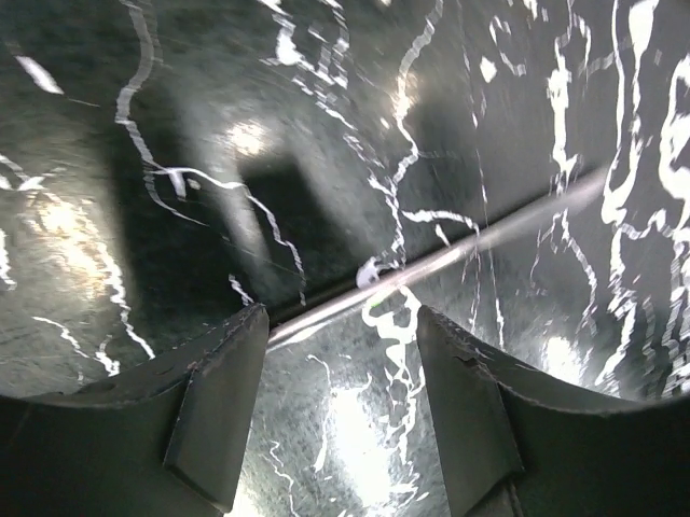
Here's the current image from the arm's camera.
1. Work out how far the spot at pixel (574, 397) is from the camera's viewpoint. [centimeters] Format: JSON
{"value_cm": 7.2}
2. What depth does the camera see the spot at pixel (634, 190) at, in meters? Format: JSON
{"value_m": 0.207}
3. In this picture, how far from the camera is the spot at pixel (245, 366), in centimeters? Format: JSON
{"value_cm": 12.5}
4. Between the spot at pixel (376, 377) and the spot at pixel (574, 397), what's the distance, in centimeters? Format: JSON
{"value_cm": 11.7}
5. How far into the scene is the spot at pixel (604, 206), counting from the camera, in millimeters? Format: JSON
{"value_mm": 202}
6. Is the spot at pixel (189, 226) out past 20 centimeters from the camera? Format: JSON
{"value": false}
